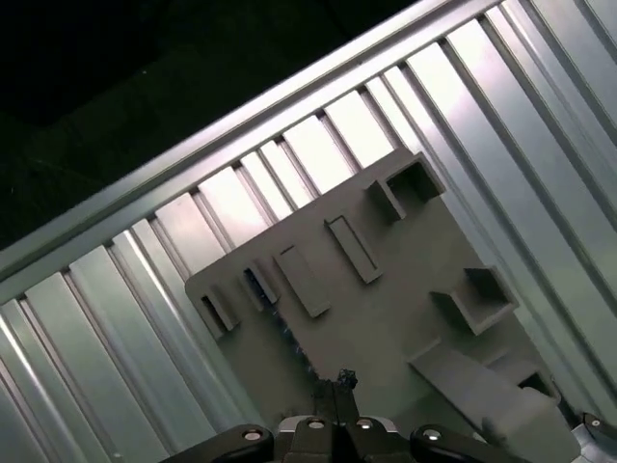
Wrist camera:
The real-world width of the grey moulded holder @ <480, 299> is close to five centimetres.
